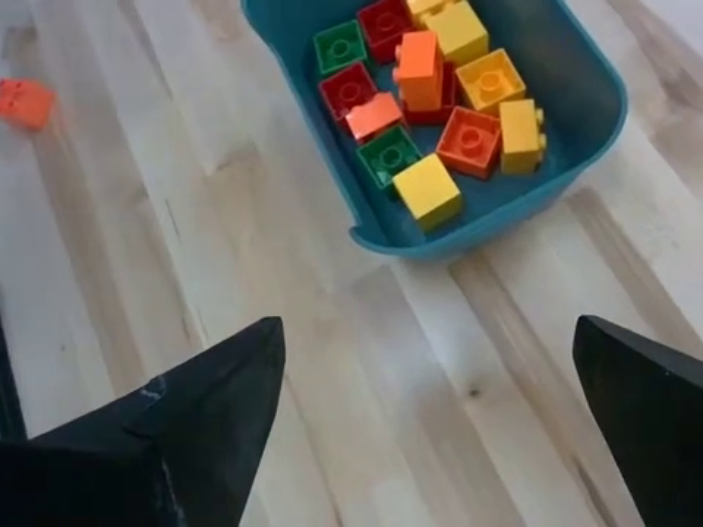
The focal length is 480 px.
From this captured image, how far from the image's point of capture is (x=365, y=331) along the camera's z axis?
29.6 cm

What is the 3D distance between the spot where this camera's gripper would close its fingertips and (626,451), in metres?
0.042

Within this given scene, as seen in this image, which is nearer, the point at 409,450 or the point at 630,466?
the point at 630,466

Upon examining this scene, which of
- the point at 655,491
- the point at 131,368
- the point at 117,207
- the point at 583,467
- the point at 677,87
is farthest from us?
the point at 117,207

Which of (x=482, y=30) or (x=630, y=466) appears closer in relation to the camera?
(x=630, y=466)

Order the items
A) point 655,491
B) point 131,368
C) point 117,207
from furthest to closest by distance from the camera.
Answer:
point 117,207 > point 131,368 > point 655,491

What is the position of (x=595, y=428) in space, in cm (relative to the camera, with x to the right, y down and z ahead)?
(13.3, 9.0, 24.8)

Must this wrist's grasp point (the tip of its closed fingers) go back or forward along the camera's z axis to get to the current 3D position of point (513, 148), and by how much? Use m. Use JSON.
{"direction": "forward", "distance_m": 0.152}

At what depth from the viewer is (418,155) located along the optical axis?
0.293m

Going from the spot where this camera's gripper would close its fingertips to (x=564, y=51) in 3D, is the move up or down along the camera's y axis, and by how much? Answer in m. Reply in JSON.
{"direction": "up", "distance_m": 0.126}

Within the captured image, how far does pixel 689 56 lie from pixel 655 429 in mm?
298

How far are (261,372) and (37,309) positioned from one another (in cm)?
35.0

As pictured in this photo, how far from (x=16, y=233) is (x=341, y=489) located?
31.8 cm

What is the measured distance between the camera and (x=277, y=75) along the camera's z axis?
1.172 ft

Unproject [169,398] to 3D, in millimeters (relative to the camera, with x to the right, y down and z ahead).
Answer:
(-26, 19, 70)

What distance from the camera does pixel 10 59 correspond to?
43.9 centimetres

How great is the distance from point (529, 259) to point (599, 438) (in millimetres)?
105

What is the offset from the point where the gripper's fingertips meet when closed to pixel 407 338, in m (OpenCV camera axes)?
(0.014, 0.028, 0.180)

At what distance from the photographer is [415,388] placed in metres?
0.280

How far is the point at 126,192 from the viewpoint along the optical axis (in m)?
0.372

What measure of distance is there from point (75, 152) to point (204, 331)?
191 millimetres

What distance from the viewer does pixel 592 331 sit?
0.096 metres

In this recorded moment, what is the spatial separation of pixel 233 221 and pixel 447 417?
193 mm

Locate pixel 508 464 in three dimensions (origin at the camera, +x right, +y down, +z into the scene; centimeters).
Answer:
(8.7, 11.1, 25.6)

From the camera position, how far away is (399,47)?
270 mm

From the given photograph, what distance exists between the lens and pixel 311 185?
329 mm

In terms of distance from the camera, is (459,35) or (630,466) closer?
(630,466)
